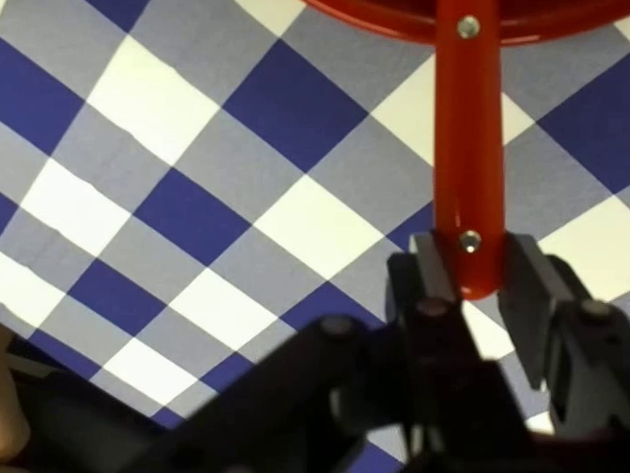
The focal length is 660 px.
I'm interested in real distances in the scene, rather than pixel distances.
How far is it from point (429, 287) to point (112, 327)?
27.1cm

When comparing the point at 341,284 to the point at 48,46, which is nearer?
the point at 48,46

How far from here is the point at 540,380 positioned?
0.136 m

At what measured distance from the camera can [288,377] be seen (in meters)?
0.107

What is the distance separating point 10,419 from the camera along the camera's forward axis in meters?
1.091

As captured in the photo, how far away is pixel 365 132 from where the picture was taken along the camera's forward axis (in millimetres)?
250

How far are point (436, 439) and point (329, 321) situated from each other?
3.5cm

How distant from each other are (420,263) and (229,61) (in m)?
0.128

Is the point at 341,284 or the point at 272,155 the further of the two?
the point at 341,284

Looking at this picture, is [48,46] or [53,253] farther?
[53,253]

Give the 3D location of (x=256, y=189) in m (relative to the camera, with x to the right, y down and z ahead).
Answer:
(-0.025, -0.020, 0.281)

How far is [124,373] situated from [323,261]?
16.7 cm

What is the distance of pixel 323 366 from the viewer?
0.357ft

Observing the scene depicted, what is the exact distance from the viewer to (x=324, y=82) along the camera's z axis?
23.9cm

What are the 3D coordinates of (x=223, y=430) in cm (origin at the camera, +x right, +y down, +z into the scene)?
(-1.3, 2.7, 9.5)

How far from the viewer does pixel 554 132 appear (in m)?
0.230

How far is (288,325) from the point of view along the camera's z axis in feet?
1.098

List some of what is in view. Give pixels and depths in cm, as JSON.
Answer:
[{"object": "spoon", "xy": [469, 96], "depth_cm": 15.3}]
